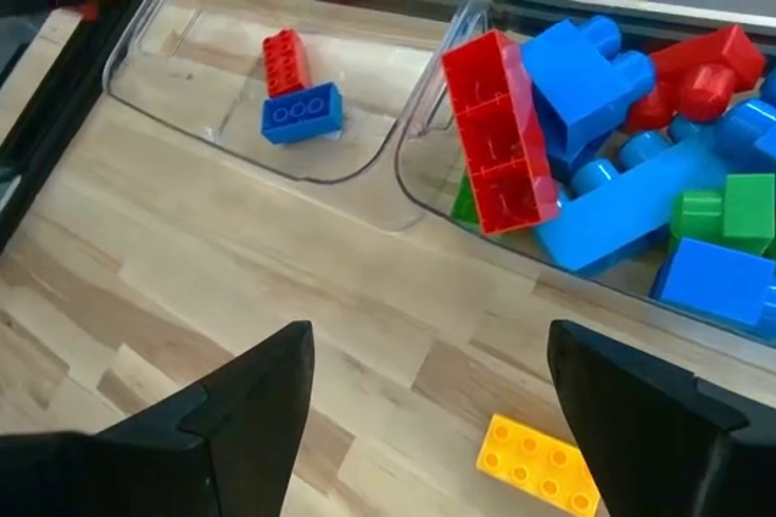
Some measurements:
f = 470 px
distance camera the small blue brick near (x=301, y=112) Looks like 375 millimetres.
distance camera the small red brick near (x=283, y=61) Looks like 398 millimetres.
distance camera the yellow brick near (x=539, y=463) Looks like 256 millimetres.
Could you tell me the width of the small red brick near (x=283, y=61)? I'd estimate 36 millimetres.
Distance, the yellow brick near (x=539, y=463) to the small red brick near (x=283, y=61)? approx 360 millimetres
